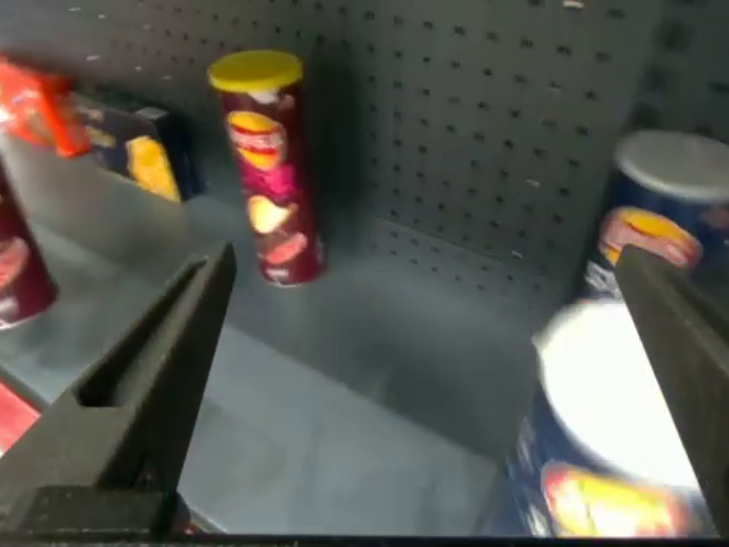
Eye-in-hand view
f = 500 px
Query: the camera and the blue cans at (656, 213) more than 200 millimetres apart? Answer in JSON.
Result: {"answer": true}
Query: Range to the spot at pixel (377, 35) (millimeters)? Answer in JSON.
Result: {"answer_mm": 373}
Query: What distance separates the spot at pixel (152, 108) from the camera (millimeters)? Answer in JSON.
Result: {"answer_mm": 557}
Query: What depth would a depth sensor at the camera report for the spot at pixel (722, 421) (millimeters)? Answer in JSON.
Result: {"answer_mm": 80}
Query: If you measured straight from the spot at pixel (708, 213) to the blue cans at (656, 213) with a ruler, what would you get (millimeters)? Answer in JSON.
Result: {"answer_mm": 26}
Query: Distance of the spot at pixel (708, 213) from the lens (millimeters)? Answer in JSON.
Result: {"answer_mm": 261}
